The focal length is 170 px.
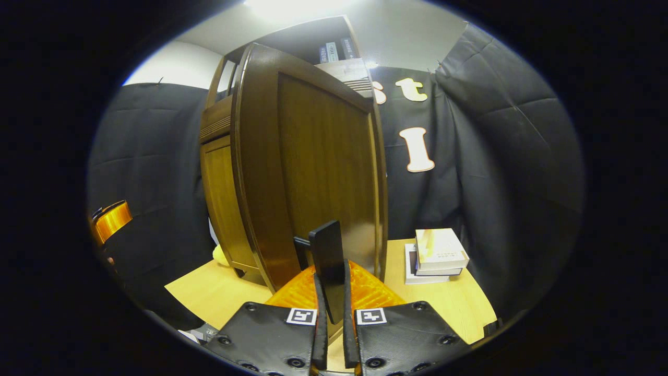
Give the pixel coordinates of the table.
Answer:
(449, 307)

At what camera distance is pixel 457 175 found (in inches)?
32.87

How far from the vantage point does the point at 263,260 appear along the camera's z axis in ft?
0.376

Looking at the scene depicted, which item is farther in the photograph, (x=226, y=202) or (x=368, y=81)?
(x=226, y=202)

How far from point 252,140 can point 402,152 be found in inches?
39.46

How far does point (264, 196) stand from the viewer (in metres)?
0.117

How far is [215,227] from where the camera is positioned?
469 millimetres

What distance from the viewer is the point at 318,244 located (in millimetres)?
108

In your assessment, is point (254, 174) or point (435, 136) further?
point (435, 136)

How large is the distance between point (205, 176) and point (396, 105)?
1153 mm

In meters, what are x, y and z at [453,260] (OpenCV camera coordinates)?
(0.372, 0.246, 0.392)

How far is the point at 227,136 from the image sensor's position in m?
0.387

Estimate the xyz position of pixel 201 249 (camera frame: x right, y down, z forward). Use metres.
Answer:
(-0.940, 0.463, 0.829)

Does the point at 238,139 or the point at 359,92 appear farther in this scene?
the point at 359,92

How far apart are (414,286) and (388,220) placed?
0.607 meters

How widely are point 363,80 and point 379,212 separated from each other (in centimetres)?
34.0

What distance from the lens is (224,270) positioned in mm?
597

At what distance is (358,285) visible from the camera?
0.097 metres
